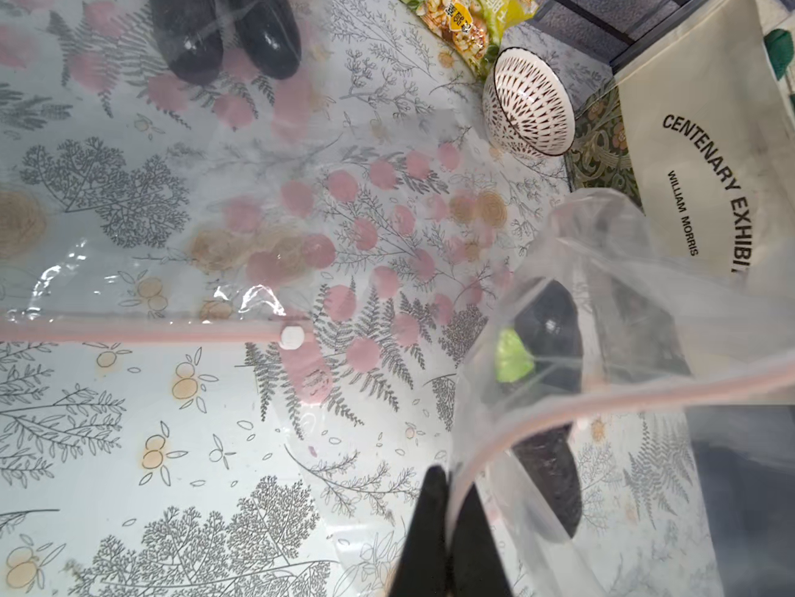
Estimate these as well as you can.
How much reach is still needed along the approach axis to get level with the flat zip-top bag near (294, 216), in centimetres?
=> about 22.5cm
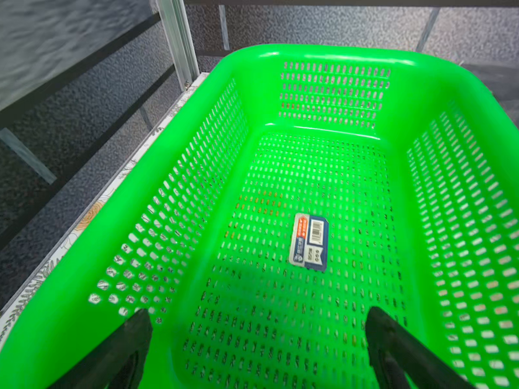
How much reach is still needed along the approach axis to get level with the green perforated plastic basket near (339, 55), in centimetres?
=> about 23.8cm
